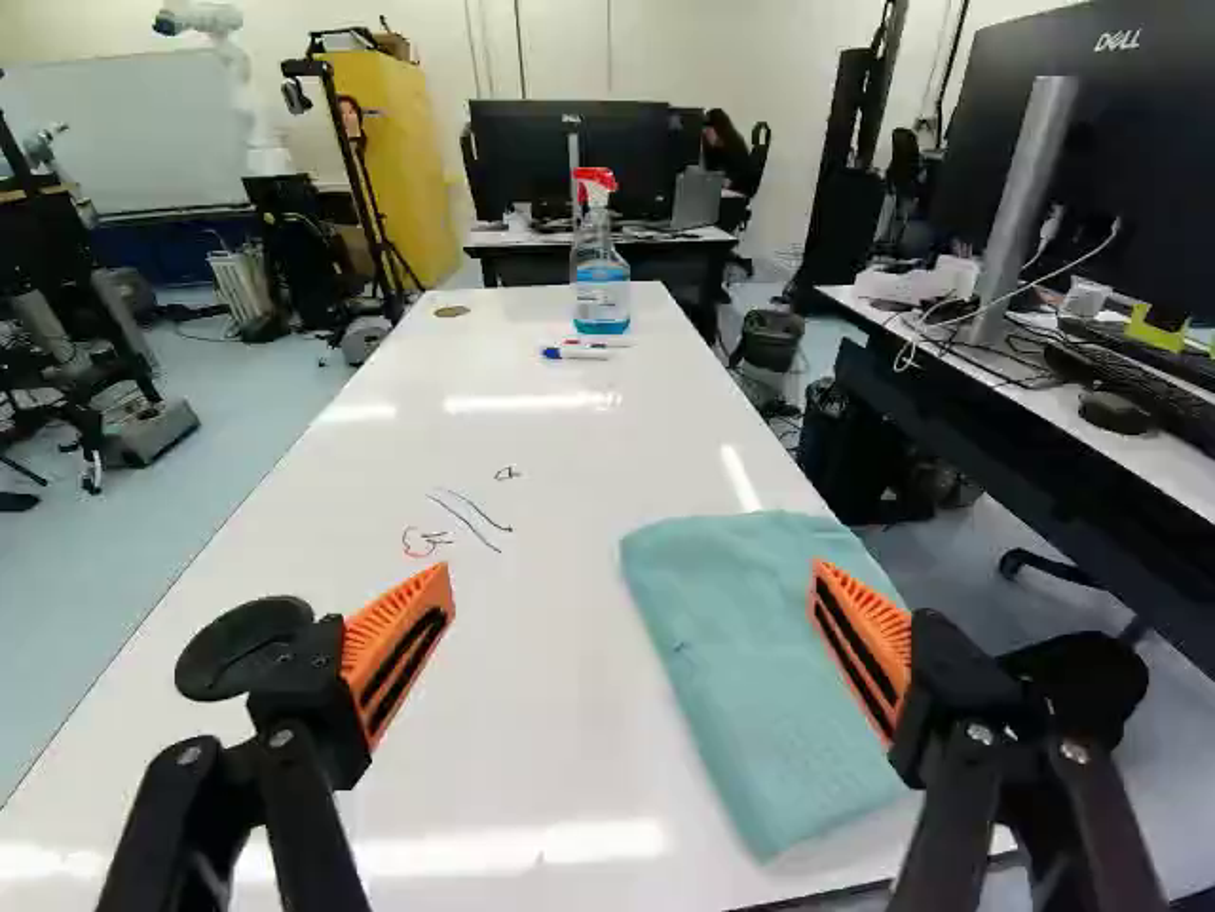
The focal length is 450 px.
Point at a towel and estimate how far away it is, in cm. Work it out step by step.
Pixel: (750, 684)
Endpoints: (731, 516), (860, 816)
Span in the image = sqrt((860 - 731)^2 + (816 - 516)^2) = 327 px
Physical span: about 22.8 cm
Distance = focal length * physical span / span in the image = 450 * 22.8 / 327 = 31.4 cm
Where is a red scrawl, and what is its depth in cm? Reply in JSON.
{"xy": [424, 542], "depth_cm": 42.4}
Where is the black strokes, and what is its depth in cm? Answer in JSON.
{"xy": [469, 519], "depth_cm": 45.1}
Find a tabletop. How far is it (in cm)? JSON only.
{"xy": [494, 684], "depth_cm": 31.0}
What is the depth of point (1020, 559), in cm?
137.8
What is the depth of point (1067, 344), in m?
0.73
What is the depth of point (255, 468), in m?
1.82
